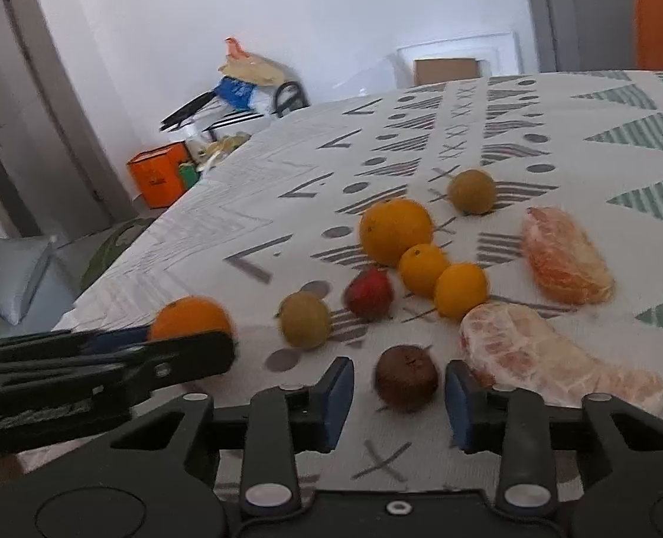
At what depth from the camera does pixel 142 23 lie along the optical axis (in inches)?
74.21

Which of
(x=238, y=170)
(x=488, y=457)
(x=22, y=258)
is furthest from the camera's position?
(x=22, y=258)

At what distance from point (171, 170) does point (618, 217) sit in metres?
2.370

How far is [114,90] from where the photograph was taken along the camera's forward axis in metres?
2.301

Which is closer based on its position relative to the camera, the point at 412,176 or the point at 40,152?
the point at 412,176

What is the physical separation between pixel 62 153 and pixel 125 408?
9.661 feet

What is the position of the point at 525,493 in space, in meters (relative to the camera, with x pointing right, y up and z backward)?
(0.027, -0.033, -0.054)

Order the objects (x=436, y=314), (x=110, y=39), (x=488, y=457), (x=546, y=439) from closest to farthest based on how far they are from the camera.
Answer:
(x=546, y=439)
(x=488, y=457)
(x=436, y=314)
(x=110, y=39)

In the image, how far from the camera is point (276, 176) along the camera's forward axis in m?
0.385

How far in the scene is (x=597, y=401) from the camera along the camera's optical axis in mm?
78

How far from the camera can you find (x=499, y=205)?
0.790 feet

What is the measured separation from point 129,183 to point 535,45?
2.411 metres

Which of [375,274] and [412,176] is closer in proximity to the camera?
[375,274]

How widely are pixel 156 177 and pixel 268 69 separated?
1032mm

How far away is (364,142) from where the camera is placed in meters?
0.373

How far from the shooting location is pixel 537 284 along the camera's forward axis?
0.187m

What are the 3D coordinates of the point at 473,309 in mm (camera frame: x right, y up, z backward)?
(58, -17, -174)

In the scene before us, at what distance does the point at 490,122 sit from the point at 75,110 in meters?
2.687

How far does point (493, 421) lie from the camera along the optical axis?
3.40 inches

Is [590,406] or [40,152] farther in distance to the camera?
[40,152]

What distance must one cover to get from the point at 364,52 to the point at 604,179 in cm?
162.4

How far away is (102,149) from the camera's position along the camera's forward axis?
2.386m

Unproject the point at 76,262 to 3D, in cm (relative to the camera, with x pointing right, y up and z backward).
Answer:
(-169.5, 3.6, -256.1)
